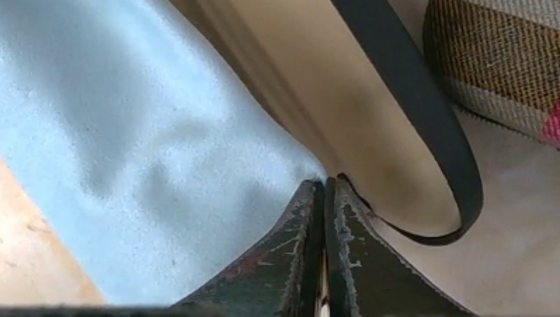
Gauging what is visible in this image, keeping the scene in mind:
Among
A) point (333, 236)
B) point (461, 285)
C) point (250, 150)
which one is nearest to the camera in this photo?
point (333, 236)

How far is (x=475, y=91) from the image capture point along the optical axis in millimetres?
139

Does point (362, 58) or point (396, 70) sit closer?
point (396, 70)

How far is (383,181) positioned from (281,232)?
0.069 m

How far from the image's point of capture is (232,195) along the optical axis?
150mm

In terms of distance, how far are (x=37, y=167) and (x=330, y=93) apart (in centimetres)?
7.9

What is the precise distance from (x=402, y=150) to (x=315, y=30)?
0.043 m

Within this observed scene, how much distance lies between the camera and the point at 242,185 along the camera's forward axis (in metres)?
0.149

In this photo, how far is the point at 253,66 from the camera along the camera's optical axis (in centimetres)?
18.4

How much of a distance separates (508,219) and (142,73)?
0.359ft

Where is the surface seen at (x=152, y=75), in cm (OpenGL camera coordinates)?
(-3.2, 2.2, -15.7)

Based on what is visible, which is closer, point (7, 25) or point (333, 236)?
point (333, 236)

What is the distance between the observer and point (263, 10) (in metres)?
0.180

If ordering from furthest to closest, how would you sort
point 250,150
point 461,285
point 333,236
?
1. point 461,285
2. point 250,150
3. point 333,236

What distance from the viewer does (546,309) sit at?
0.567 feet

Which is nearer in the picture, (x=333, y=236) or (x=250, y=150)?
(x=333, y=236)

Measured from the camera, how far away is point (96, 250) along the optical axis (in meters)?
0.153

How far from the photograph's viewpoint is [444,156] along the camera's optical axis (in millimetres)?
122

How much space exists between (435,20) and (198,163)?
0.067m

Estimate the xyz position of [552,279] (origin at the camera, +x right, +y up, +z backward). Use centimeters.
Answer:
(7.9, -3.5, -17.1)

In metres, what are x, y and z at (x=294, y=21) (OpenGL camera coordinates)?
(0.004, 0.040, -0.177)

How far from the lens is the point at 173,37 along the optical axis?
0.155 m

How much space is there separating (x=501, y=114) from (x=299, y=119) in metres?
0.063
